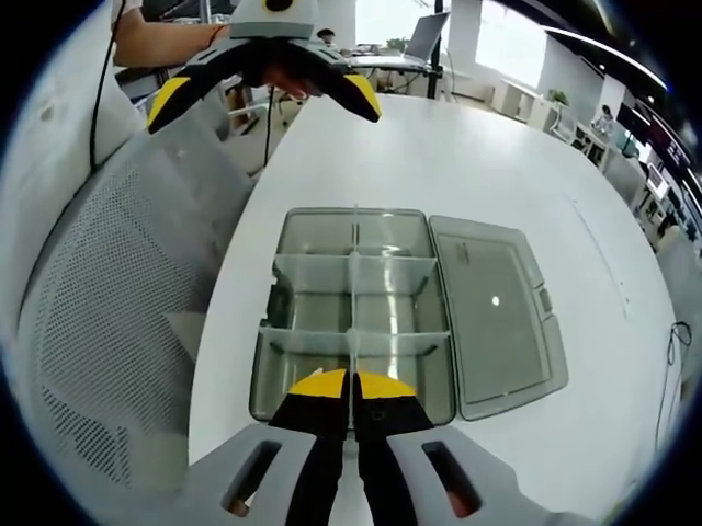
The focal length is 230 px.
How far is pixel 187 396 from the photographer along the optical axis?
14.5cm

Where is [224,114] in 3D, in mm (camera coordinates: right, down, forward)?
(-800, -965, 1056)

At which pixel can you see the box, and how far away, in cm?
[260, 362], 11.9 cm

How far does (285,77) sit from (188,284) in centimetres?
22.4

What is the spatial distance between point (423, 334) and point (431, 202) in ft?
0.622

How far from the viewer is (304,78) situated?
14.9 centimetres

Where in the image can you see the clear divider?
[359, 289]

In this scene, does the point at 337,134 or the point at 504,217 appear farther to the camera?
the point at 337,134

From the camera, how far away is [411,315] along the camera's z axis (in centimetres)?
18.1

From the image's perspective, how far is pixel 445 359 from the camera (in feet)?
0.414

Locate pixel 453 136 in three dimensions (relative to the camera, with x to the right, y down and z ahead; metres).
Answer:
(0.207, -0.268, 0.385)

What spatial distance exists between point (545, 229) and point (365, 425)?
0.342 meters

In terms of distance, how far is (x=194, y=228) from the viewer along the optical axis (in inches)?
8.23

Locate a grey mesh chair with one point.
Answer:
(98,330)

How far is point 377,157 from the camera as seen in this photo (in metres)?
0.319

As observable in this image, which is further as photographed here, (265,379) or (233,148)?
(233,148)

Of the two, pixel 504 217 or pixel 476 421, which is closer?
pixel 476 421

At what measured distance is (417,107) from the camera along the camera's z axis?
0.489 meters

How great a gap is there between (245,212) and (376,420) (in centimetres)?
26.2

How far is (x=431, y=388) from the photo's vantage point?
0.437 feet
